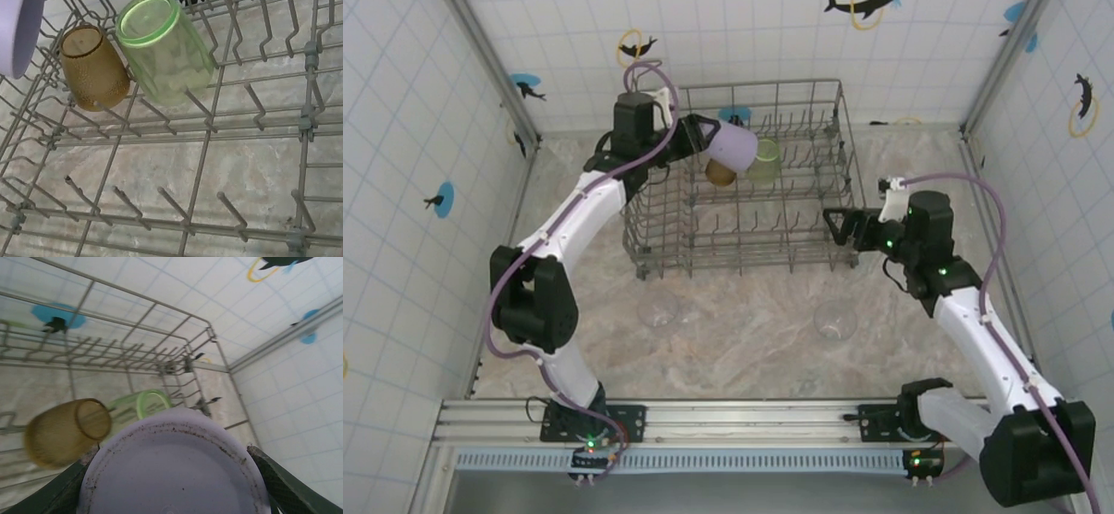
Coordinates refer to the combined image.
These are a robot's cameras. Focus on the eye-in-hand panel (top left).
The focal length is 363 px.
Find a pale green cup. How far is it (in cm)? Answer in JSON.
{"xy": [165, 46], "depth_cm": 33.0}
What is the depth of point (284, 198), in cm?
31.6
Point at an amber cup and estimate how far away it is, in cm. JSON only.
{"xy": [95, 66], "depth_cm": 38.7}
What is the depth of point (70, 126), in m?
0.49
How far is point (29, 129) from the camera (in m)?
0.58
